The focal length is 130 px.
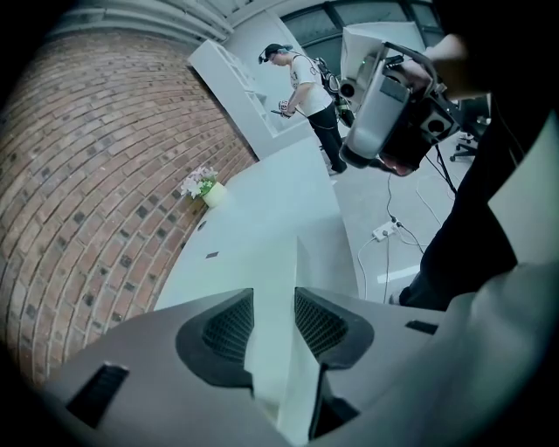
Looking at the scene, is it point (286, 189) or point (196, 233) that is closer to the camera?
point (286, 189)

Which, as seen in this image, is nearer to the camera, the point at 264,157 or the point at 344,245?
the point at 344,245

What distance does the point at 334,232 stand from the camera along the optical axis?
202 millimetres

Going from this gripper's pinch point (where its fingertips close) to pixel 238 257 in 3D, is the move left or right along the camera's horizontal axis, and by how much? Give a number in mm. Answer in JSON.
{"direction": "left", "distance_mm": 62}

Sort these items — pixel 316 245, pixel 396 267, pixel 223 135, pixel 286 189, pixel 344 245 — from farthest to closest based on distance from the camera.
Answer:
pixel 223 135 → pixel 396 267 → pixel 286 189 → pixel 316 245 → pixel 344 245

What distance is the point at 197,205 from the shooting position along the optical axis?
0.646m

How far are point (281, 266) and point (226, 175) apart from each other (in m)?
0.945

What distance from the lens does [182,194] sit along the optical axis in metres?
0.503

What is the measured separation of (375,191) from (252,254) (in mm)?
1318

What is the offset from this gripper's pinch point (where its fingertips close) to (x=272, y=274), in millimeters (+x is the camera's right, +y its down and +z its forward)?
(-12, 4, 30)

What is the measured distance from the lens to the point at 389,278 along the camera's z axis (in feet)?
1.940

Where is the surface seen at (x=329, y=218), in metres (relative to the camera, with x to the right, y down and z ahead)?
(0.095, -0.008, 0.227)

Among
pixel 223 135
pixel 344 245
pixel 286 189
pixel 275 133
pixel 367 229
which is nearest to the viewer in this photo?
pixel 344 245

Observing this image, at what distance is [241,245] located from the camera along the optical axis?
12.05 inches

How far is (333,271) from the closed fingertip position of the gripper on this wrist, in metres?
0.085

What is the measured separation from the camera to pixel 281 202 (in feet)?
1.112

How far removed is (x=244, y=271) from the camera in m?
0.157

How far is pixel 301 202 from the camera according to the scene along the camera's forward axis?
29.9 centimetres

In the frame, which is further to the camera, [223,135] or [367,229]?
[223,135]

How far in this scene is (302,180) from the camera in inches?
14.27

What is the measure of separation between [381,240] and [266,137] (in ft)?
4.219

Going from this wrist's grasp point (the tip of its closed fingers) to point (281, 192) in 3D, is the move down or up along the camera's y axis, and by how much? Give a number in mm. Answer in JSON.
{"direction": "up", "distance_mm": 142}

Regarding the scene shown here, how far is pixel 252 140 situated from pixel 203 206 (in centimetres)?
88.5

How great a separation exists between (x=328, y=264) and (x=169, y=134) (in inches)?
37.14

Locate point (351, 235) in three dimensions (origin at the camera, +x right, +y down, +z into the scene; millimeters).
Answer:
(558, 92, 903)

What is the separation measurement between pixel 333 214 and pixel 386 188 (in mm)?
1220

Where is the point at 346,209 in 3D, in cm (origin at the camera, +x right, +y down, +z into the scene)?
(61.4, -12.4, 108.1)
